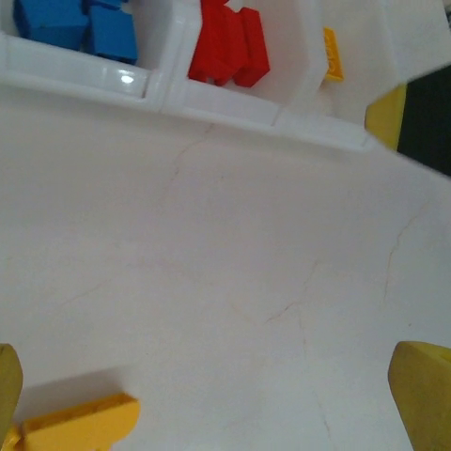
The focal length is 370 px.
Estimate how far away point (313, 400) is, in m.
0.322
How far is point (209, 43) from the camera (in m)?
0.298
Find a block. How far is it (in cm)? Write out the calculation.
Location: (56, 23)
Edge pixels: (16, 24), (87, 24)
Size in the image = 87 - 16 = 71 px
Actual size ≈ 4.8 cm
Depth = focal length × actual size / size in the image = 370 × 4.8 / 71 = 25.0 cm
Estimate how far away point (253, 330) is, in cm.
30.9
